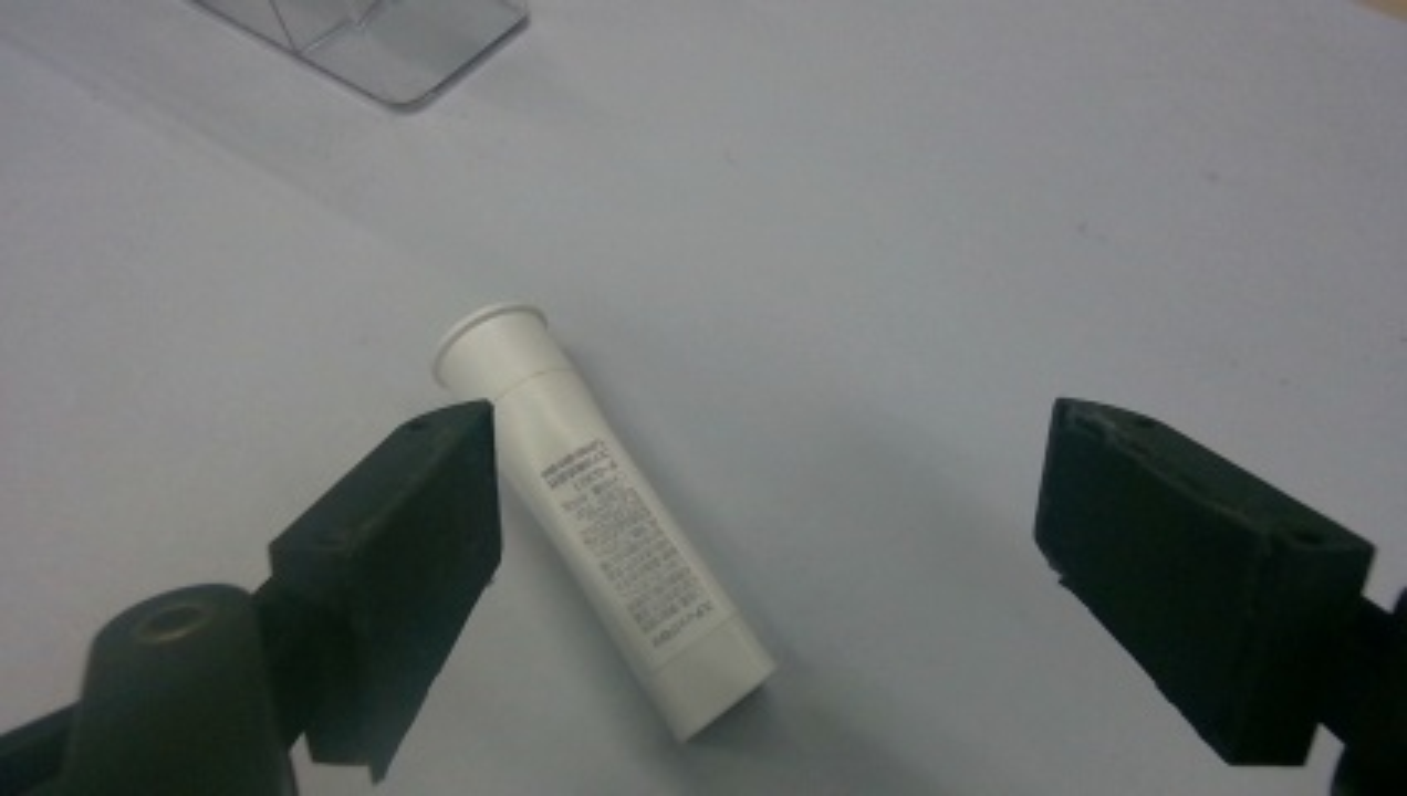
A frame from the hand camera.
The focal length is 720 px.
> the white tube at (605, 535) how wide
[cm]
~2.0 centimeters
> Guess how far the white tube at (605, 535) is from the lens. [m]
~0.127 meters
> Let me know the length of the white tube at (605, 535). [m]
~0.088 meters
